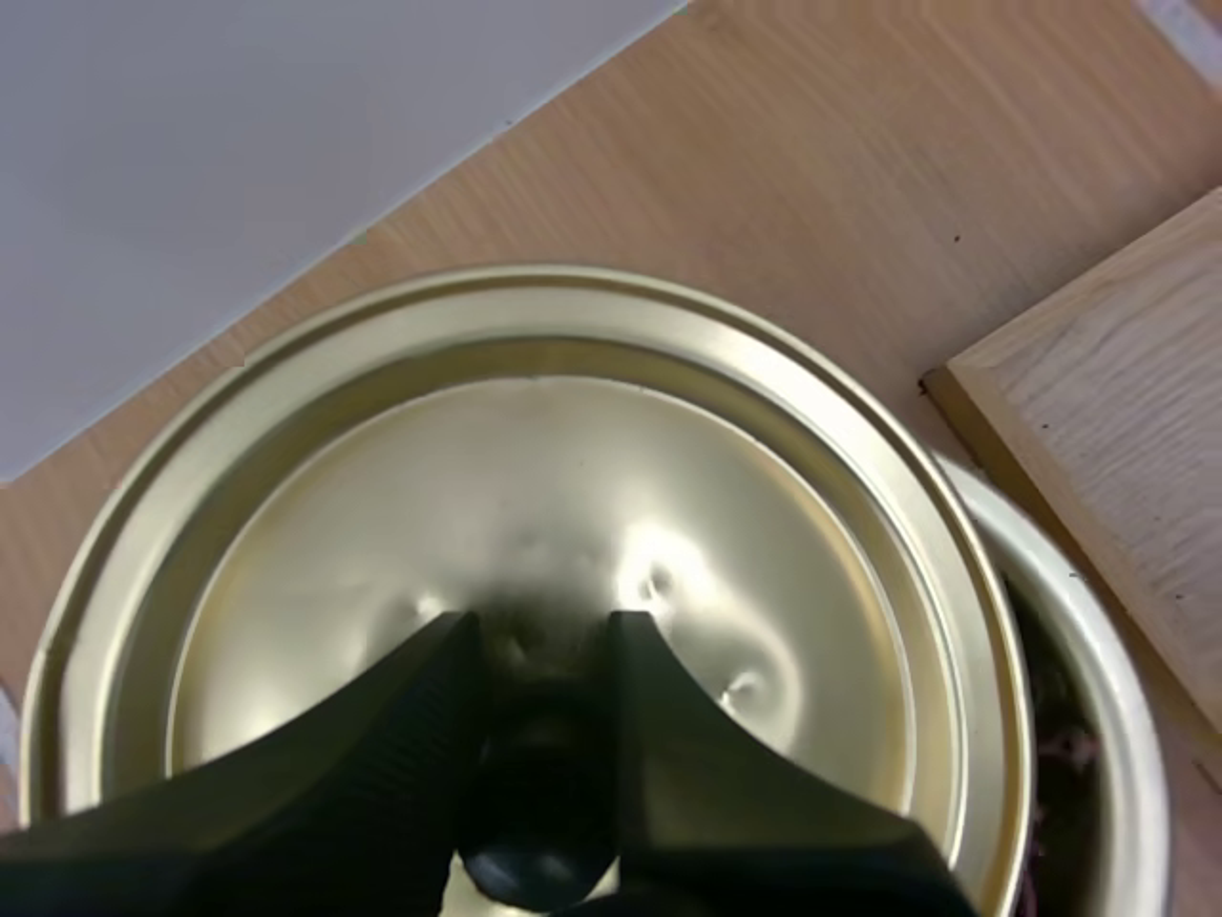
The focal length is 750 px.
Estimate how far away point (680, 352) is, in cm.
13.7
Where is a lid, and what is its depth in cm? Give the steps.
Location: (545, 449)
Edges: (98, 523), (1006, 612)
Size in pixels = sqrt((1006 - 98)^2 + (612 - 523)^2) = 912 px
Actual size: about 15.8 cm
Distance from the camera = focal length * actual size / size in pixels = 750 * 15.8 / 912 = 13.0 cm
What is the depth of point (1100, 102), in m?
0.229
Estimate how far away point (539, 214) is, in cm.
24.9
